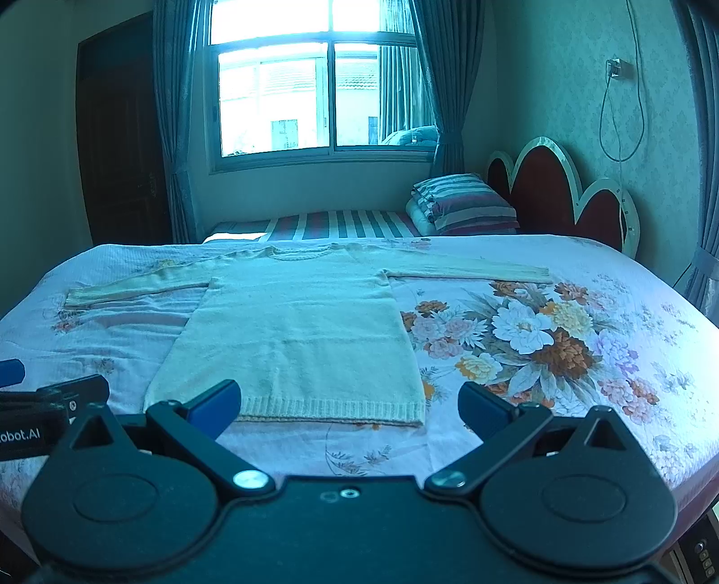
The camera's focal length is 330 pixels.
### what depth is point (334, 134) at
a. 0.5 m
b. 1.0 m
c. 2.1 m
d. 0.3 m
c

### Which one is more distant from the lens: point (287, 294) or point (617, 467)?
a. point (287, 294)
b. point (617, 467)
a

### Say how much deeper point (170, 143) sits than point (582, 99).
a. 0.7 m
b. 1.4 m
a

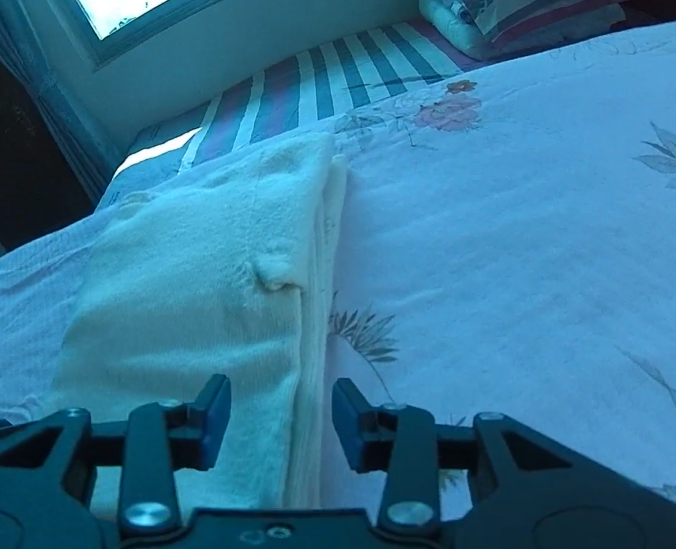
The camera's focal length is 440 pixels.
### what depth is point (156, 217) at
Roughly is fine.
0.3 m

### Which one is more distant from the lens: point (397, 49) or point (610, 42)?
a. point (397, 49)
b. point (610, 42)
a

